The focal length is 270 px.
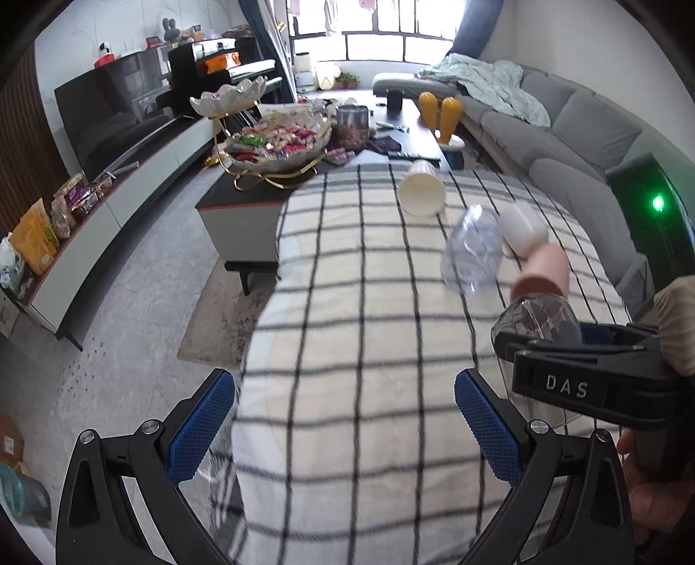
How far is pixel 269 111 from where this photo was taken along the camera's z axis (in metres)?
0.646

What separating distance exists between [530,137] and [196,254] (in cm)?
175.2

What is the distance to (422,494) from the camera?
172 mm

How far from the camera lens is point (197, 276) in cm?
100.1

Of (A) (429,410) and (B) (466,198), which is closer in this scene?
(A) (429,410)

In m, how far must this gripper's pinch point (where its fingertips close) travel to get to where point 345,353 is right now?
0.130

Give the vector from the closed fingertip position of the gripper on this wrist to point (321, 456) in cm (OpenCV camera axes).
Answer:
(-2.0, 10.3, 6.8)

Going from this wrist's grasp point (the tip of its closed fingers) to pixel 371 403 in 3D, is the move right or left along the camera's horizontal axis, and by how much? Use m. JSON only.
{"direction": "right", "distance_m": 0.024}

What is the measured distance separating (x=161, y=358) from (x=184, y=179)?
4.896 ft

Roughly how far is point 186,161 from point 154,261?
34.59 inches

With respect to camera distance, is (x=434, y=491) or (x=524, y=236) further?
(x=524, y=236)

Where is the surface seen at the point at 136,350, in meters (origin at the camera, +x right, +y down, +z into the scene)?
(-0.811, 0.216, 0.790)

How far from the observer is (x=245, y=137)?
0.573 metres

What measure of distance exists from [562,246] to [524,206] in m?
0.132

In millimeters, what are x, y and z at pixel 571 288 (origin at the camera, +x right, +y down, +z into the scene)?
(340, -11, 294)

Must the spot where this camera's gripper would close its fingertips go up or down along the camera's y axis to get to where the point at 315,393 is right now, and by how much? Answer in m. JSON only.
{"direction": "down", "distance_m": 0.056}

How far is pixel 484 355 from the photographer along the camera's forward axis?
0.814ft

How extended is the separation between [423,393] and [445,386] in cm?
2.3

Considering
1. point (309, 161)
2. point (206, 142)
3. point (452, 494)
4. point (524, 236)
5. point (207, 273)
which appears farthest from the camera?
point (206, 142)

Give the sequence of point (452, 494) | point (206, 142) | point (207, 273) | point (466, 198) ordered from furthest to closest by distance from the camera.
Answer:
point (206, 142), point (207, 273), point (466, 198), point (452, 494)

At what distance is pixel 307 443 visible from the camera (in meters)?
0.206

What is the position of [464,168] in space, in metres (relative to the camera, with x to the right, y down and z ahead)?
(0.779, -0.826, 1.473)

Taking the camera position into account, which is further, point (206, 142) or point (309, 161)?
point (206, 142)

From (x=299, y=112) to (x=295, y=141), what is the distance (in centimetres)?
17.1

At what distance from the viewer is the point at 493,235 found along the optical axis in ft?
0.920

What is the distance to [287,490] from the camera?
0.177 metres

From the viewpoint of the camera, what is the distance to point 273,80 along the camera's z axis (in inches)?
82.10
